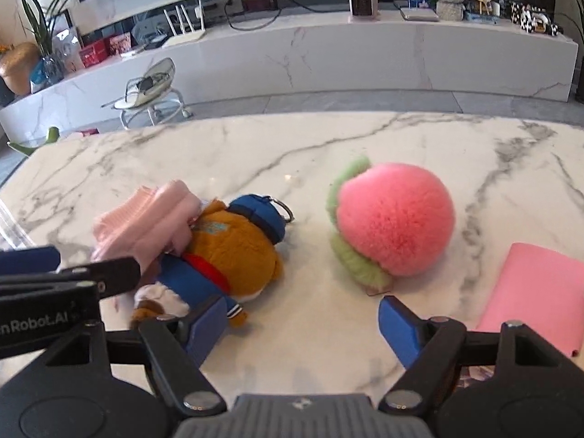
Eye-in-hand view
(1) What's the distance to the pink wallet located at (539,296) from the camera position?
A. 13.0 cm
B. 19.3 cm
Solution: B. 19.3 cm
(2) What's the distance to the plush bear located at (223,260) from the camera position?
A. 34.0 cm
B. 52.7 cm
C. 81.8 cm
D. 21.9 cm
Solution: D. 21.9 cm
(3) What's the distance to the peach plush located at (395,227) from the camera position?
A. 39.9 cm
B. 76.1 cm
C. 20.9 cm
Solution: C. 20.9 cm
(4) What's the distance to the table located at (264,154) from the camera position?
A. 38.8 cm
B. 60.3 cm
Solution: A. 38.8 cm
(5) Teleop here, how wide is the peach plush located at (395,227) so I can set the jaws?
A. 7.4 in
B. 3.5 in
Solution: B. 3.5 in
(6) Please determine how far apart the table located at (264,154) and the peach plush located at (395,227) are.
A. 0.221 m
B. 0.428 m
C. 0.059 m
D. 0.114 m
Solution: A. 0.221 m
